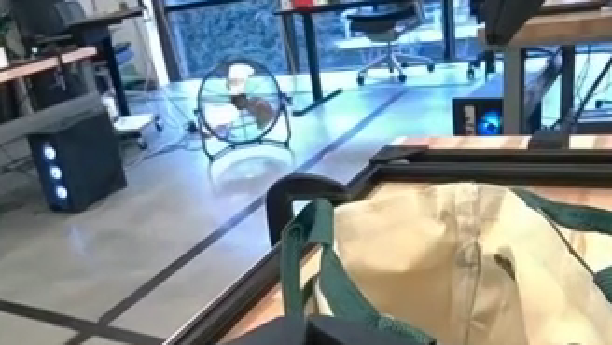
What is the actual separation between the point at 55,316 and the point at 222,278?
0.722 m

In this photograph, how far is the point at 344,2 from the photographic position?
4.099 m

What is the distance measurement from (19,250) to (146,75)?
2977mm

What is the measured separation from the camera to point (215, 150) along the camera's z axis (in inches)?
175.39

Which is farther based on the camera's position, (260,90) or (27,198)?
(260,90)

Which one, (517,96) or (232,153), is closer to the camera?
(517,96)

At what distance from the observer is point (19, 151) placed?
389.7 cm

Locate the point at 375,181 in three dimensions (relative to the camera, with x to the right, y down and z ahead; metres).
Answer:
(0.086, 0.013, 0.775)

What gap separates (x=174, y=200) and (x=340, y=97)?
1.953 metres

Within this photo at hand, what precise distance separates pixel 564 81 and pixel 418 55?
2.222 m

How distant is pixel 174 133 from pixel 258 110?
37.31 inches

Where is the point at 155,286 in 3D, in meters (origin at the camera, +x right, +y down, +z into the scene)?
(-0.656, 0.495, 2.552)

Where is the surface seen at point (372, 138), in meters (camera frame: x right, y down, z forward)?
(0.402, -0.199, 3.868)

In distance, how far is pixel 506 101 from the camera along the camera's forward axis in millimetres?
1948

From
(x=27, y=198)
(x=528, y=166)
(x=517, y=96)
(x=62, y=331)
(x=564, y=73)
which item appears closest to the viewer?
(x=528, y=166)

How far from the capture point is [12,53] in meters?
3.564

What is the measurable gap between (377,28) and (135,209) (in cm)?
209.2

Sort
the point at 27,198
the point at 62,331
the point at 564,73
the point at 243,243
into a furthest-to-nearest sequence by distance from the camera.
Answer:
1. the point at 27,198
2. the point at 243,243
3. the point at 564,73
4. the point at 62,331

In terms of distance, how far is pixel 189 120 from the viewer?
514.7cm

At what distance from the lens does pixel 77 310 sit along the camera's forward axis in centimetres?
241.6

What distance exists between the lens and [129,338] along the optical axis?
7.090 feet

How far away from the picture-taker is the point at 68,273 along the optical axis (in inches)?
110.54

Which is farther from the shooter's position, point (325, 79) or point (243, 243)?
point (325, 79)
